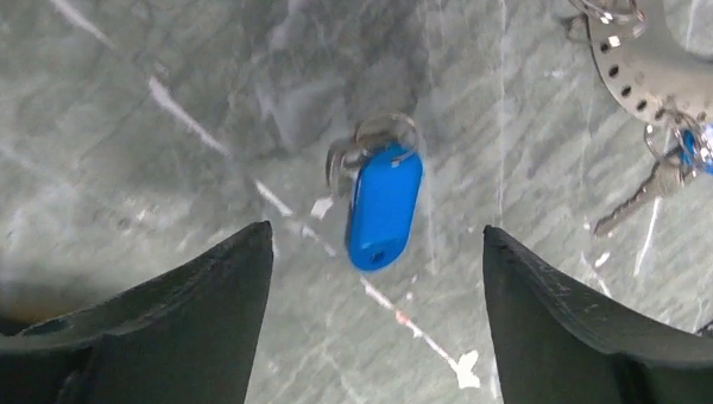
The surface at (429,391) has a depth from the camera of 0.250 metres.
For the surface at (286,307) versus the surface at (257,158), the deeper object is the surface at (286,307).
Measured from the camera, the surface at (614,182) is 0.201 metres away.
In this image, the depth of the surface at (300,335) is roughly 0.197 metres.
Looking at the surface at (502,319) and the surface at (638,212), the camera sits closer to the surface at (502,319).
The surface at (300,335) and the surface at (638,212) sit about 0.154 metres from each other.
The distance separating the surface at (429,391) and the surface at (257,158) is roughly 0.158 metres.
